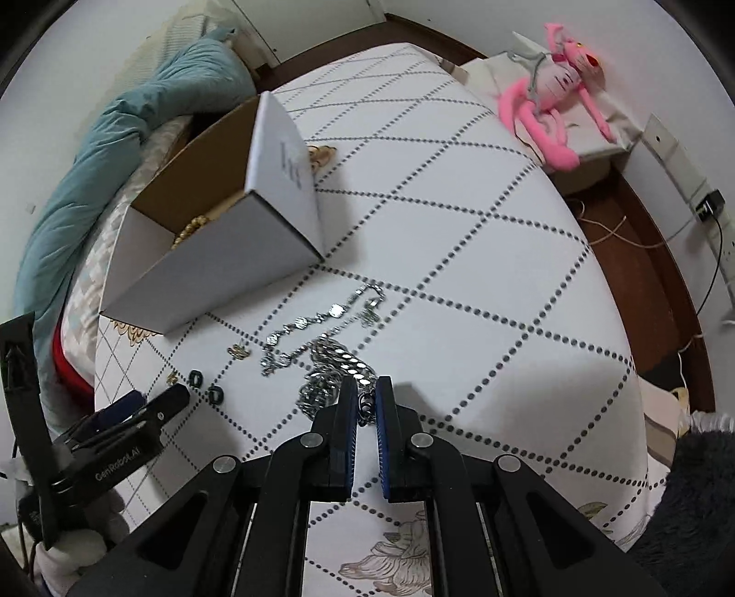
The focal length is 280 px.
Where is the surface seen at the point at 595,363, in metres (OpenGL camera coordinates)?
(0.112, -0.025, -0.103)

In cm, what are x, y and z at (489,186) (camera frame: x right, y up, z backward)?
(7.5, 7.6, -14.8)

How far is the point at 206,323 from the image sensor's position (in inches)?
7.65

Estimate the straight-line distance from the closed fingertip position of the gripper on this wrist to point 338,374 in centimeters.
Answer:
2.4

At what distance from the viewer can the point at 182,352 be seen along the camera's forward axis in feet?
0.65

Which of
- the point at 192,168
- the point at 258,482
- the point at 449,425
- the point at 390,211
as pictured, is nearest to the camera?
the point at 258,482

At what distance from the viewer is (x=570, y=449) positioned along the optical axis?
3.78 inches

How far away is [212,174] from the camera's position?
0.664ft

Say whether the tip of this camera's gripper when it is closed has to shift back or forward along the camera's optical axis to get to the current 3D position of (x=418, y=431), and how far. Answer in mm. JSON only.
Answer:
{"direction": "back", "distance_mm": 46}

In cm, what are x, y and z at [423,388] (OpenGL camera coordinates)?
(2.8, -3.7, -13.1)

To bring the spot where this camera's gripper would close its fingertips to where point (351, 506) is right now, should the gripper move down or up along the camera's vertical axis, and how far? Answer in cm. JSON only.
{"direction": "down", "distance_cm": 6.6}

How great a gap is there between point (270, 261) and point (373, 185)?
0.08 m

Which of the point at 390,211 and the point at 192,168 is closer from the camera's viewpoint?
the point at 390,211

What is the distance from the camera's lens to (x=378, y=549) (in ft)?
0.36

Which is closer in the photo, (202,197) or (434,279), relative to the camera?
(434,279)

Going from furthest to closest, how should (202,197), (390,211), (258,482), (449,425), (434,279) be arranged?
1. (202,197)
2. (390,211)
3. (434,279)
4. (449,425)
5. (258,482)

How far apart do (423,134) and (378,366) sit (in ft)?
0.55

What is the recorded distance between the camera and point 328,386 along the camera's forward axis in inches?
5.82

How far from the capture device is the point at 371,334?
148 millimetres

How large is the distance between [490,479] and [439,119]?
0.744ft

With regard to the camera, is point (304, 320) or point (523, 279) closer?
point (523, 279)

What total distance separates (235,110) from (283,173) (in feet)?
0.30

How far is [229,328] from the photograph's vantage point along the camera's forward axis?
18.4 centimetres

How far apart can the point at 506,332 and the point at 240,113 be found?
0.754ft

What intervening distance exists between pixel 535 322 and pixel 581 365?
0.03 meters

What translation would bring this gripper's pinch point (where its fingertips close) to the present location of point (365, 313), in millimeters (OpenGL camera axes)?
(-1, 35, -23)

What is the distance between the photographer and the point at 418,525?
0.11 meters
